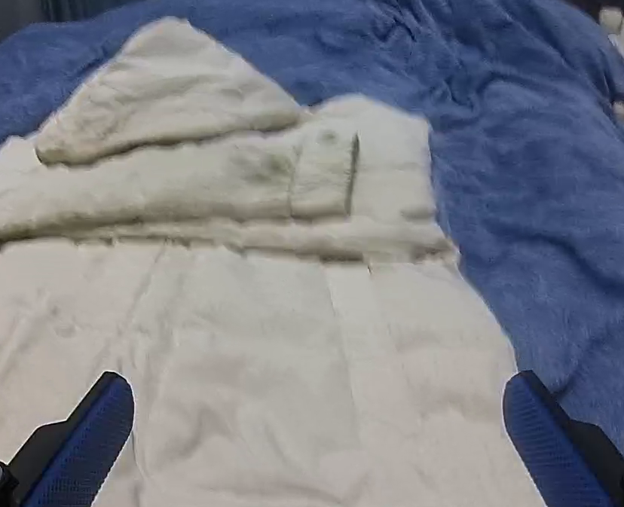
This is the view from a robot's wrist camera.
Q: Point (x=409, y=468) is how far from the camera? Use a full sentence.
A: The scene depth at point (x=409, y=468) is 22.0 cm.
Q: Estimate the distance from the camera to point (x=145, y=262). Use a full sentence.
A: As far as I can tell, point (x=145, y=262) is 36.9 cm from the camera.
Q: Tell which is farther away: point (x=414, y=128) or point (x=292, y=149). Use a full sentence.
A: Comparing how far point (x=414, y=128) and point (x=292, y=149) are from the camera, the farther is point (x=414, y=128).
